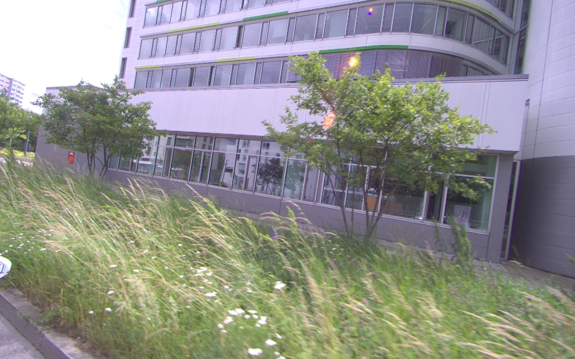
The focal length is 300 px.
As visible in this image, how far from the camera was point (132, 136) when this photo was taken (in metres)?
10.0

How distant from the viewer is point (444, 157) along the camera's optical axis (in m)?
5.02

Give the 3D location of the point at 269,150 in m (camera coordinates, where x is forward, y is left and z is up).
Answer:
(15.26, 0.99, 1.84)

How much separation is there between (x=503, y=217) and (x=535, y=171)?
2.34 m

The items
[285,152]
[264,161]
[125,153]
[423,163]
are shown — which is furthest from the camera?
[264,161]

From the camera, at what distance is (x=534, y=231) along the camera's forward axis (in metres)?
10.3

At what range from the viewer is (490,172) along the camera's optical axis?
33.9ft

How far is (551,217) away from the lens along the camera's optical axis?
32.2 feet

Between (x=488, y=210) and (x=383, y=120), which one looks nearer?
(x=383, y=120)

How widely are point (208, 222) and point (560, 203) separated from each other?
1113 centimetres

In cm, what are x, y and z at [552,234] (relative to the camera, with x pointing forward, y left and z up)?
(974, -871, -151)

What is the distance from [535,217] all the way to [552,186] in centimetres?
113

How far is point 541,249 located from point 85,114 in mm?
14918

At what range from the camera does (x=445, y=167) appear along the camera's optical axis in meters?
5.82

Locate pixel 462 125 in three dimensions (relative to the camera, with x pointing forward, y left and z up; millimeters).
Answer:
(4501, -2646, 912)

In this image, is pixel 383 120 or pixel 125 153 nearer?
pixel 383 120

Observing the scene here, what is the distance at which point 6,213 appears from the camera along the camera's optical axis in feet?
12.9

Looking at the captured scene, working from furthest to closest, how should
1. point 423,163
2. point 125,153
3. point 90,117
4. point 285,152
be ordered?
point 125,153 → point 90,117 → point 285,152 → point 423,163

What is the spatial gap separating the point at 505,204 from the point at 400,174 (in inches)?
288

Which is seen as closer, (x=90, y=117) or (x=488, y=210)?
(x=90, y=117)

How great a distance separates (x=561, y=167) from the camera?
9.76 m

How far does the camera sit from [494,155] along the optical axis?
33.1 ft

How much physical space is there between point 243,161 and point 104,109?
727 centimetres
